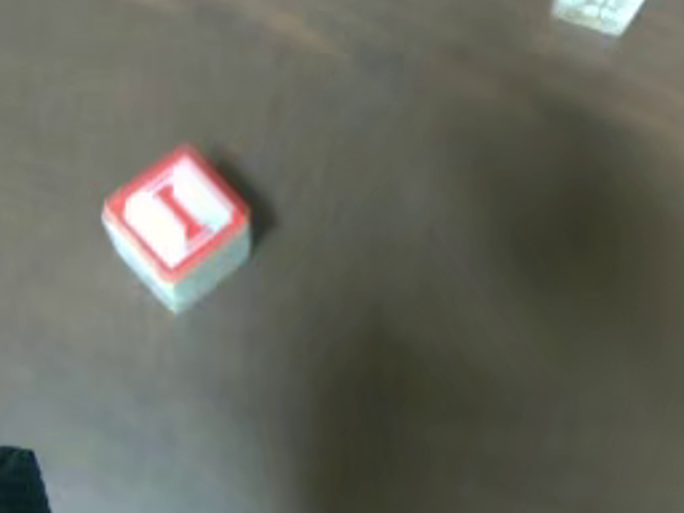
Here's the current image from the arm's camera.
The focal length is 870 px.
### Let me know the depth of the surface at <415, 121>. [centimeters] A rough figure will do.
The depth is 30 cm.

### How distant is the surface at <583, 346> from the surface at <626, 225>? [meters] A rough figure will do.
I get 0.05 m.

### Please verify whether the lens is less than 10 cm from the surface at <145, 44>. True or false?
false

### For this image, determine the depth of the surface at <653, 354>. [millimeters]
279 mm or so.

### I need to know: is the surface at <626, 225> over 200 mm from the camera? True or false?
true

